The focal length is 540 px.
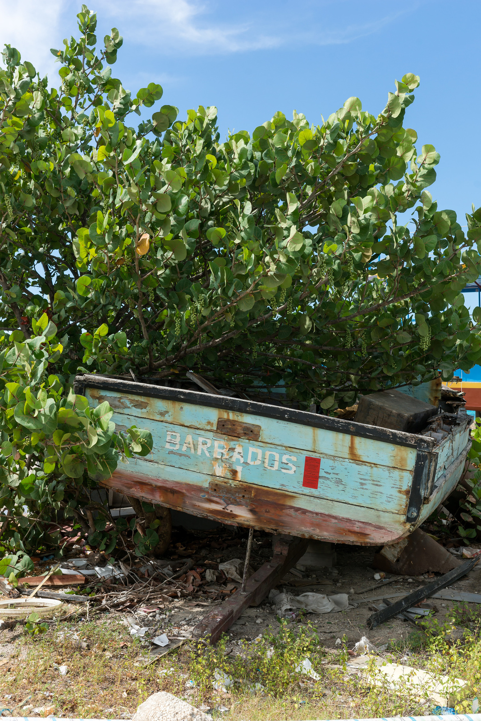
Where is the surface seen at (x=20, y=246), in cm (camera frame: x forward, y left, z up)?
(496, 204, 106)

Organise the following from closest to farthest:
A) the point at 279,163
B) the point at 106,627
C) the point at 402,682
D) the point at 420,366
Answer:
1. the point at 402,682
2. the point at 106,627
3. the point at 279,163
4. the point at 420,366

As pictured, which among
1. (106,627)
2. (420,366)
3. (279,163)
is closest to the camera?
(106,627)

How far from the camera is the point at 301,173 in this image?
4.07m

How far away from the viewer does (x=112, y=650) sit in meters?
3.20

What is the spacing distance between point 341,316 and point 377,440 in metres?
1.69

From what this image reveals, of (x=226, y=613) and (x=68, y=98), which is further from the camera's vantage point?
(x=68, y=98)

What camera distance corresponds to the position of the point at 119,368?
179 inches

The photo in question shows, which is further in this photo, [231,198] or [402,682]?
[231,198]

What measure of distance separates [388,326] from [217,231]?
6.59ft

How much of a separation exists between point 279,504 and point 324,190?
94.8 inches

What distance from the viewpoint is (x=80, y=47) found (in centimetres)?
502

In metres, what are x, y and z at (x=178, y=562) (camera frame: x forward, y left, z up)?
(4.72, 0.55, -1.78)

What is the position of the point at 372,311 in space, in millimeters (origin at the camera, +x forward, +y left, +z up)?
(4359, -1071, 398)

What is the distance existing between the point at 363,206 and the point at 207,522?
378cm

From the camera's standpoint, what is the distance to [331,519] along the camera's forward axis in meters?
3.45

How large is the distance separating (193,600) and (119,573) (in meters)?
0.66

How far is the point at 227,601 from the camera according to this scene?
369 cm

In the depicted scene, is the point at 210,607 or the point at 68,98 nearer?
the point at 210,607

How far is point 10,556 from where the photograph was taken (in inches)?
144

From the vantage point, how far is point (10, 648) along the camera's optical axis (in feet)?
10.5

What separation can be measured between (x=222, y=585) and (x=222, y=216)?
10.2ft

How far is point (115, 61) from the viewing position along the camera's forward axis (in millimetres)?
5168
